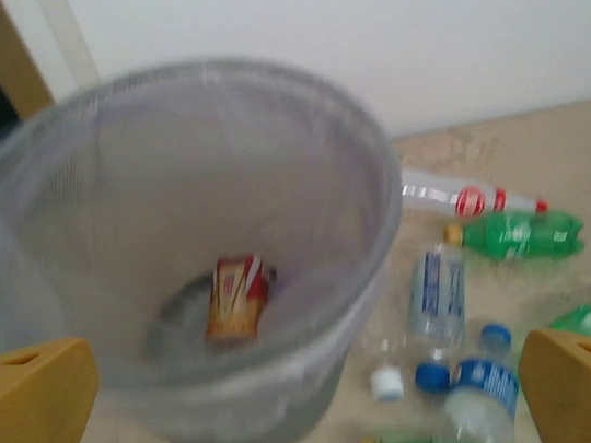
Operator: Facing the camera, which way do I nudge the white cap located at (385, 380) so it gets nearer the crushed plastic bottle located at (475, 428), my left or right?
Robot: left
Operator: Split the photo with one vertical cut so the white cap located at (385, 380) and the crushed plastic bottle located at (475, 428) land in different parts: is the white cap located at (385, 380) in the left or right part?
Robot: left
